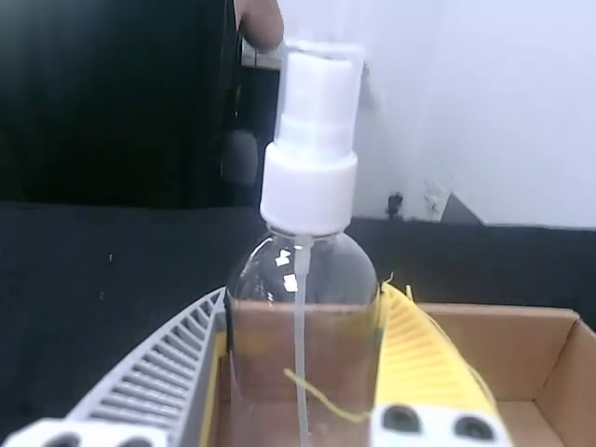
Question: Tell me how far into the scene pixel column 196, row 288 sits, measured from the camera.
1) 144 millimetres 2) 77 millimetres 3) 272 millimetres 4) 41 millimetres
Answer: 3

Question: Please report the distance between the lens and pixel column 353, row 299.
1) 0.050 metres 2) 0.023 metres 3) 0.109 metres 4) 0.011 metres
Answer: 3

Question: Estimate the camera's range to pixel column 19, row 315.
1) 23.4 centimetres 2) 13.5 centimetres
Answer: 1

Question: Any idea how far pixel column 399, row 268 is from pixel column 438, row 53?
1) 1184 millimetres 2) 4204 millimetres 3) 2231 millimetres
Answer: 1

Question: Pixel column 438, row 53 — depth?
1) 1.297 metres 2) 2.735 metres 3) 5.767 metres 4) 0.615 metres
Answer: 1

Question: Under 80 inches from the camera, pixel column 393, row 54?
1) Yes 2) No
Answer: 1

